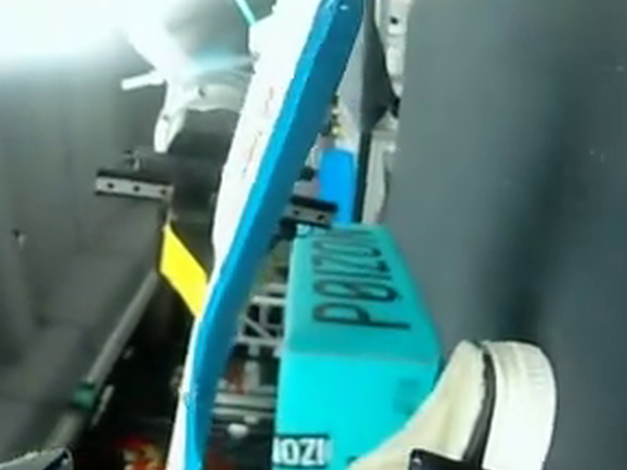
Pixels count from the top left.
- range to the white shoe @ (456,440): 24.2 cm
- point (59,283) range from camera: 385.3 cm
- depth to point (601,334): 19.1 cm
